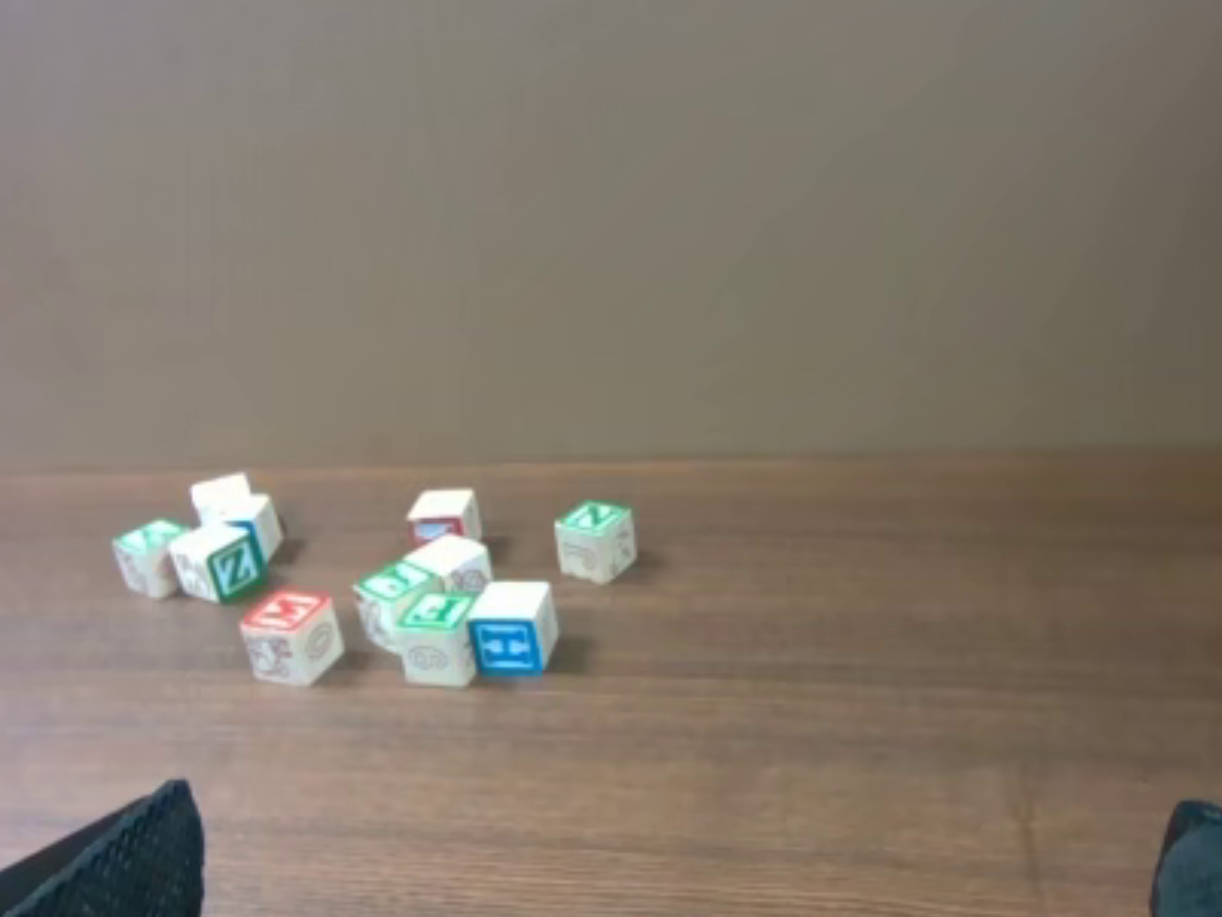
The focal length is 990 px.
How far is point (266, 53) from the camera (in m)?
0.556
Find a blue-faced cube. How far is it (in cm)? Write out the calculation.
Pixel: (516, 626)
Edges: (513, 583), (513, 674)
Size in the image = 674 - 583 = 91 px
Actual size ≈ 4.0 cm
Distance = focal length · actual size / size in the image = 990 · 4.0 / 91 = 43.5 cm
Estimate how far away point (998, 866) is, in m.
0.323
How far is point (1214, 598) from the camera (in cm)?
45.2
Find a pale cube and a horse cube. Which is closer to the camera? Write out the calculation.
Pale cube: pixel (294, 635), depth ≈ 43.5 cm
Horse cube: pixel (598, 528), depth ≈ 49.8 cm
Compare the depths: 43.5 < 49.8
Closer to the camera: pale cube
